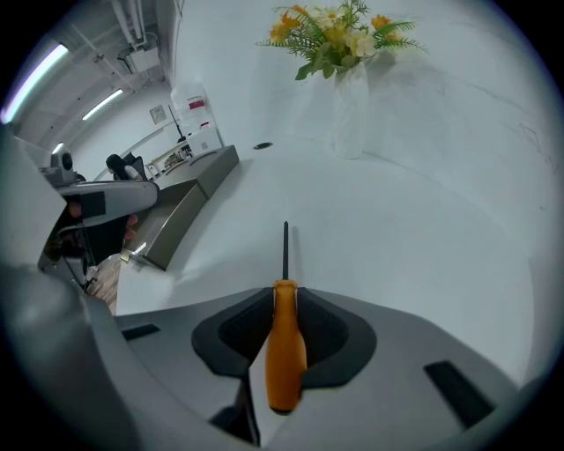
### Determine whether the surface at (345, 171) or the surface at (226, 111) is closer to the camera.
The surface at (345, 171)

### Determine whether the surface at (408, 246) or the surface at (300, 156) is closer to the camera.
The surface at (408, 246)

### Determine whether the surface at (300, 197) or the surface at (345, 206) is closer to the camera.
The surface at (345, 206)

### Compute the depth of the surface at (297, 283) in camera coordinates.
11.5 cm

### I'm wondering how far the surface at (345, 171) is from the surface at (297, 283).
21.3 cm

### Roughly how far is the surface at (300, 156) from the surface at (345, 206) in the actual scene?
19.5 cm

